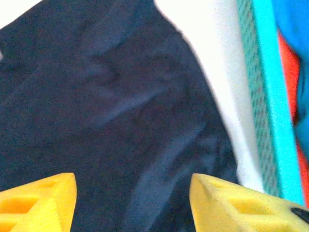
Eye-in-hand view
<question>how far should the hand go to the side and up or down to be in front of the bright blue t-shirt seen at (292, 6)</question>
<answer>Lining the jaws up with the bright blue t-shirt seen at (292, 6) requires a translation of 12.3 centimeters right and 6.6 centimeters up.</answer>
<question>How far past the fingertips, in the pointing direction, is the bright blue t-shirt seen at (292, 6)?</question>
<answer>Only counting the approach direction, the bright blue t-shirt seen at (292, 6) is forward of the fingertip plane by 11.6 centimeters.</answer>
